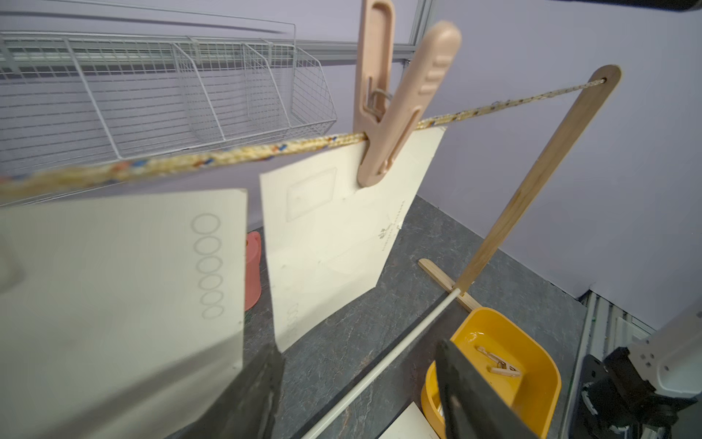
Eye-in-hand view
**Give the depth of the spot at pixel (499, 42) relative to the camera. Report lengths in centimeters. Digits only.**
62.0

**how far is it the spot at pixel (531, 199) to the spot at pixel (362, 109)
Report lengths in centimeters. Digits only.**
41.1

**What is the distance between the camera and the spot at pixel (531, 199) (centimeters)? Digits only.**
39.4

**Tell me the distance from the camera to the spot at pixel (446, 42). Report lengths in centimeters. Digits only.**
6.6

**Judging from the image, how far is the spot at pixel (446, 42) from the spot at pixel (536, 240) (centimeters)? Digits only.**
82.5

**Give an estimate of the distance between the spot at pixel (417, 112) and the spot at pixel (203, 269). Report lengths in centimeters. Digits only.**
8.8

